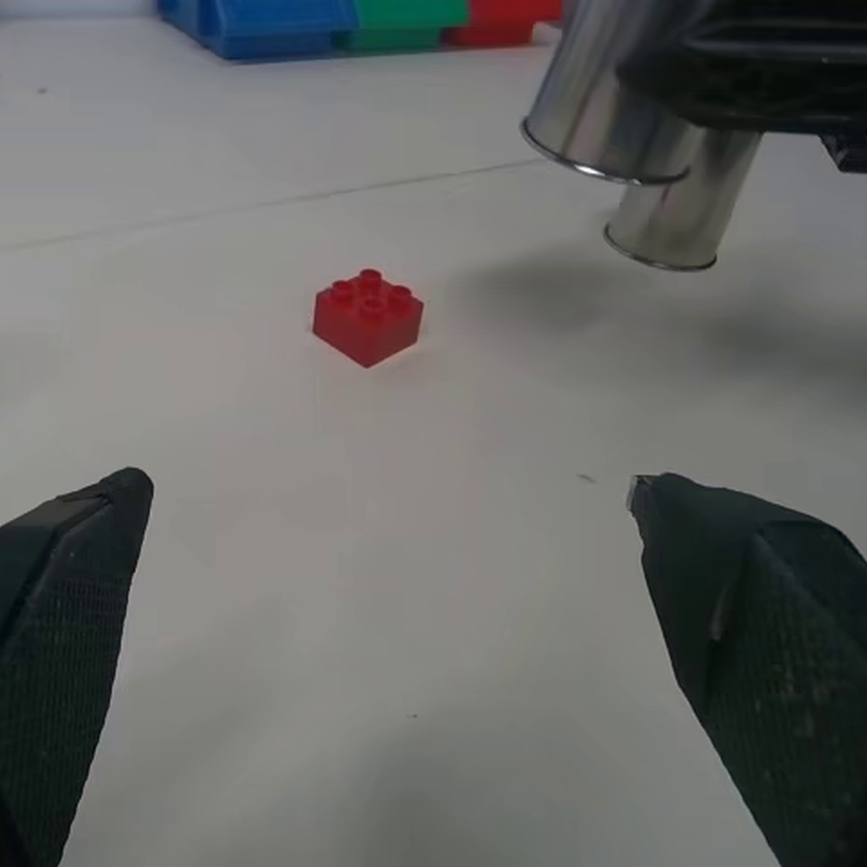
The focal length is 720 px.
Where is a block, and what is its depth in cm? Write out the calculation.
Location: (367, 316)
Opposite edges: (327, 289), (411, 345)
Apparent size = sqrt((411 - 327)^2 + (345 - 289)^2) = 101 px
Physical size ≈ 4.0 cm
Distance = focal length * physical size / apparent size = 720 * 4.0 / 101 = 28.5 cm
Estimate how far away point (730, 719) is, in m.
0.076
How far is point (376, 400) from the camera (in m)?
0.262
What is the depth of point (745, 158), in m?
0.334
